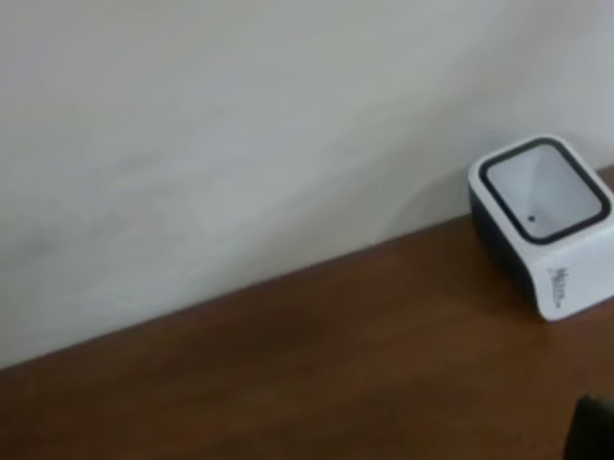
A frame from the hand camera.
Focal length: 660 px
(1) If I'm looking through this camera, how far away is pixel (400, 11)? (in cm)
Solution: Approximately 49.4 cm.
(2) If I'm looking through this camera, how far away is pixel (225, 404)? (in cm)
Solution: Approximately 54.7 cm.
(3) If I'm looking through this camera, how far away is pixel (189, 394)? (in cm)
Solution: Approximately 56.3 cm.
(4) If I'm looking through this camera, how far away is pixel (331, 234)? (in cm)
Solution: Approximately 62.0 cm.
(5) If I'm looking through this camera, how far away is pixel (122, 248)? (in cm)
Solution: Approximately 57.8 cm.
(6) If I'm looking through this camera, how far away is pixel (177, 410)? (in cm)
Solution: Approximately 55.4 cm.
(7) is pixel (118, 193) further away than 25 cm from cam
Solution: yes
